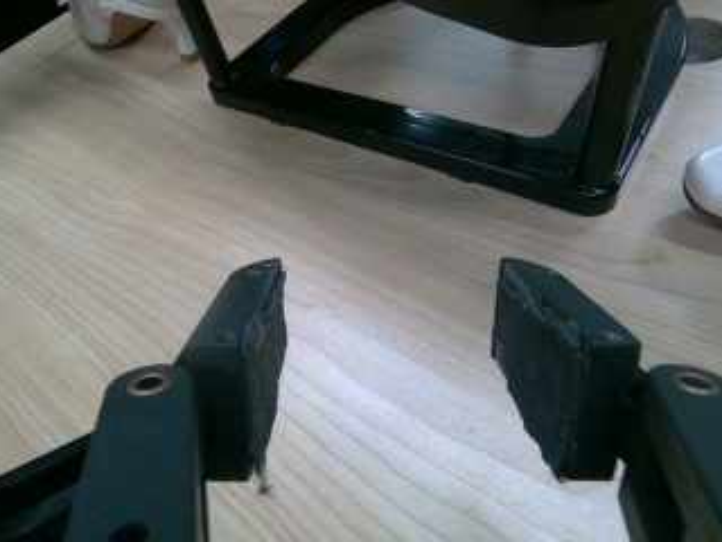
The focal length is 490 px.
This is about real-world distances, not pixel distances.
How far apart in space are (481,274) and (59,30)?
49.9 centimetres

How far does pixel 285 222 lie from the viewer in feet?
0.853

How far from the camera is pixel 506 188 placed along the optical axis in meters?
0.243

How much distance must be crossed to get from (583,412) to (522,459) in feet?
0.356

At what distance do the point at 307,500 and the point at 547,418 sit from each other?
4.70 inches

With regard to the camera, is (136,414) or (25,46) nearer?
(136,414)

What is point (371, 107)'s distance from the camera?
287 millimetres

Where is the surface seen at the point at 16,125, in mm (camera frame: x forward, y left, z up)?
(382, 274, 116)

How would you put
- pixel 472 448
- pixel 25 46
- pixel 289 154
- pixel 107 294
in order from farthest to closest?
pixel 25 46 > pixel 289 154 > pixel 107 294 > pixel 472 448

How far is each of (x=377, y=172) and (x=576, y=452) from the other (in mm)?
211

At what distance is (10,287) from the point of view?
0.888 ft

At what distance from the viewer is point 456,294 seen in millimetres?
215

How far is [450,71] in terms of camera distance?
31.3cm

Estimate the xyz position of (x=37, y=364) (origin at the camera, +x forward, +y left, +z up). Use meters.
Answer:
(0.235, 0.158, -0.046)

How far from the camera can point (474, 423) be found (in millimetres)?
181

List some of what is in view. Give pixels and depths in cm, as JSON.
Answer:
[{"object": "black shoe rack", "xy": [438, 125], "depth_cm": 26.5}]

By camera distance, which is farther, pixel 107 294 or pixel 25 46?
pixel 25 46

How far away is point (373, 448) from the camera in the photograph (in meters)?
0.182
